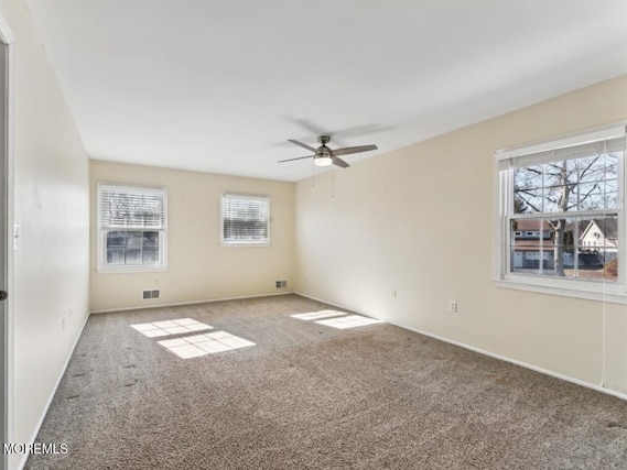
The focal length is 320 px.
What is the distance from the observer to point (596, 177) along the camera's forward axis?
9.19ft

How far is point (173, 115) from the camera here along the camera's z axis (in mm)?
3376

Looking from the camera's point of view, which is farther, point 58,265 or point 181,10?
point 58,265

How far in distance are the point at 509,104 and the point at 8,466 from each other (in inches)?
171

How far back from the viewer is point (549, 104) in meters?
3.01

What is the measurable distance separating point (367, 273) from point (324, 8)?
3.92 m

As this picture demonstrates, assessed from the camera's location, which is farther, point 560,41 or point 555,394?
point 555,394

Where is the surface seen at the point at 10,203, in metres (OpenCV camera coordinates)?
(-1.41, -0.15, 1.49)

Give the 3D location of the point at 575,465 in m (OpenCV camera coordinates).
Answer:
(1.46, 1.28, 1.81)

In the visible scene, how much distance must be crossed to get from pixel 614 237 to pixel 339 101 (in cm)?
260

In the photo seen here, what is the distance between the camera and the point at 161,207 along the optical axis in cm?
571

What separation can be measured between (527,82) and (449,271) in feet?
6.85

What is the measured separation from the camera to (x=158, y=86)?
9.04 feet

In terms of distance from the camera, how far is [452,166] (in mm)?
3850

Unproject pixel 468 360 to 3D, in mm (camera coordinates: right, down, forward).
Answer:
(1583, 1281, 3307)

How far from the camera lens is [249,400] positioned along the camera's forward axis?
96.9 inches

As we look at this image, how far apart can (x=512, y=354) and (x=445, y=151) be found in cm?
235

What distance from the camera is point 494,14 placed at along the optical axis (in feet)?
6.25

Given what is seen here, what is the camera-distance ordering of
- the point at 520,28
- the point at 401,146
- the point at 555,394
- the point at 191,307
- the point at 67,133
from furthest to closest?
1. the point at 191,307
2. the point at 401,146
3. the point at 67,133
4. the point at 555,394
5. the point at 520,28

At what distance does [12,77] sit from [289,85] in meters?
1.81

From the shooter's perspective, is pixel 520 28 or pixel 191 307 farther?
pixel 191 307

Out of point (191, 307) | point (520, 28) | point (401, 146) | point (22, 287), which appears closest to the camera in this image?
point (22, 287)

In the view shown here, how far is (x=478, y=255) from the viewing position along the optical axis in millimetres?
3580
